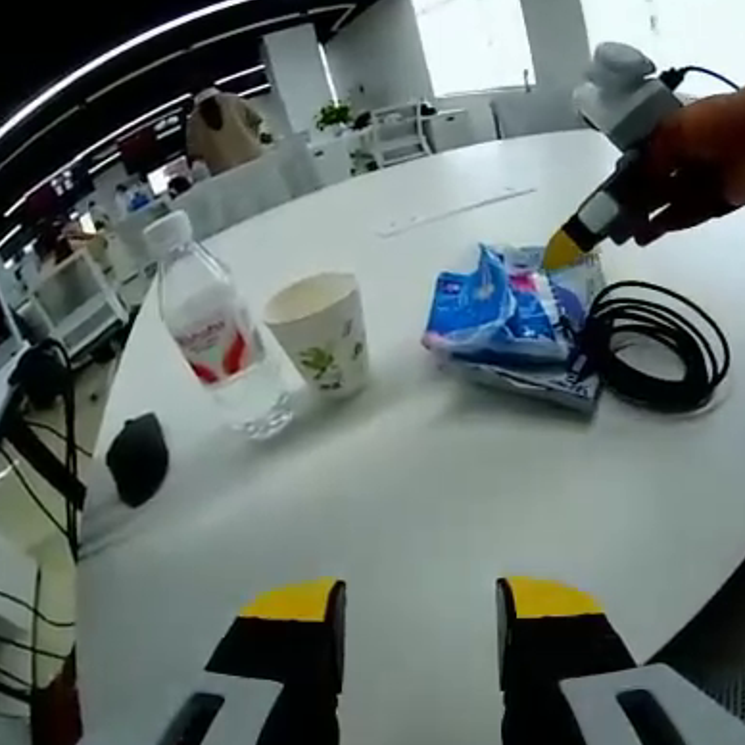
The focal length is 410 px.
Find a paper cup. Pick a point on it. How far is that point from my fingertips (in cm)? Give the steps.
Where the fingertips would meet: pixel (412, 560), depth ~ 12.4 cm
Paper cup: pixel (313, 315), depth ~ 25.1 cm
Forward = object depth - fingertip depth = 25.1 - 12.4 = 12.7 cm
Right of the fingertips ~ -6.6 cm
Down from the fingertips ~ -10.7 cm
Straight-line distance = sqrt(forward**2 + right**2 + down**2) = sqrt(12.7**2 + (-6.6)**2 + (-10.7)**2) = 17.9 cm
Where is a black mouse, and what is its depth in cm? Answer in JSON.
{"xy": [137, 459], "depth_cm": 27.4}
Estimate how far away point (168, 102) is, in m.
3.131
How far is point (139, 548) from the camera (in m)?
0.236
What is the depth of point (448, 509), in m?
0.220
